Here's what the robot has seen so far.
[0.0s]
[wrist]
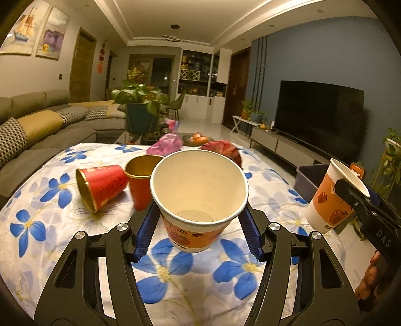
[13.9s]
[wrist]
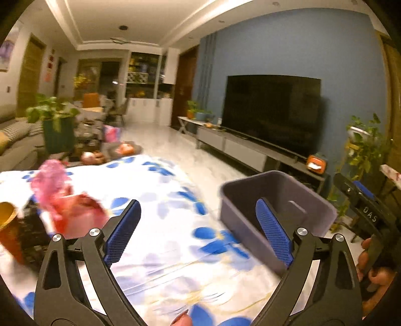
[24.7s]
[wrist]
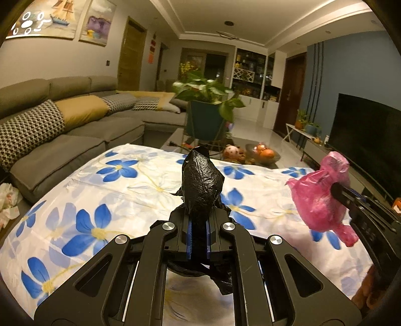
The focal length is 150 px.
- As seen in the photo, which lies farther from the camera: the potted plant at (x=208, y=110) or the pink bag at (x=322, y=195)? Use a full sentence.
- Of the two, the potted plant at (x=208, y=110) and the pink bag at (x=322, y=195), the farther is the potted plant.
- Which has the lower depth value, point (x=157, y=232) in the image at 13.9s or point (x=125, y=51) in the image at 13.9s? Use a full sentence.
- In the comparison between point (x=157, y=232) in the image at 13.9s and point (x=125, y=51) in the image at 13.9s, the closer to the camera is point (x=157, y=232) in the image at 13.9s.
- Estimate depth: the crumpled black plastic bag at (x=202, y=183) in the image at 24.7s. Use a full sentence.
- Seen from the camera, the crumpled black plastic bag at (x=202, y=183) in the image at 24.7s lies at a depth of 9.3 centimetres.
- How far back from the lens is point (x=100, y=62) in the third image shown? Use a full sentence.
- In camera coordinates, point (x=100, y=62) in the third image shown has a depth of 155.8 centimetres.
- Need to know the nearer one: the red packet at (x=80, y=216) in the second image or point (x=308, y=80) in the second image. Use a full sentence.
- From the camera's viewpoint, the closer of the red packet at (x=80, y=216) in the second image and point (x=308, y=80) in the second image is the red packet at (x=80, y=216) in the second image.
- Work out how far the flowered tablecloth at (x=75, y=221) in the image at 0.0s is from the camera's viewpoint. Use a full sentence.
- In camera coordinates, the flowered tablecloth at (x=75, y=221) in the image at 0.0s has a depth of 17.1 centimetres.
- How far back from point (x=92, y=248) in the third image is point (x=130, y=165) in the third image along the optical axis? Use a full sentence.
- The range offset of point (x=130, y=165) in the third image beyond point (x=92, y=248) in the third image is 18.2 centimetres.
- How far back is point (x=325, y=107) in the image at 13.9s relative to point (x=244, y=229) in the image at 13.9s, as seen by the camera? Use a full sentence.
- Compared with point (x=244, y=229) in the image at 13.9s, point (x=325, y=107) in the image at 13.9s is farther from the lens by 89.3 centimetres.
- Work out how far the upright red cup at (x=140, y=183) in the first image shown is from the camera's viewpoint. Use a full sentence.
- From where the picture was taken, the upright red cup at (x=140, y=183) in the first image shown is about 19.7 centimetres away.
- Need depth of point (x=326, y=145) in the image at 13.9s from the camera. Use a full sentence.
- The distance from the camera to point (x=326, y=145) in the image at 13.9s comes out to 116.8 centimetres.
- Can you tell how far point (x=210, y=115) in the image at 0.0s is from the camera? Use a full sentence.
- In camera coordinates, point (x=210, y=115) in the image at 0.0s has a depth of 471.6 centimetres.
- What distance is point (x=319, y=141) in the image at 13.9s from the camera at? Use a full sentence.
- In camera coordinates, point (x=319, y=141) in the image at 13.9s has a depth of 124.7 centimetres.
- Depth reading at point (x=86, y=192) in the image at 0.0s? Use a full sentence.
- Point (x=86, y=192) in the image at 0.0s has a depth from the camera of 21.7 centimetres.
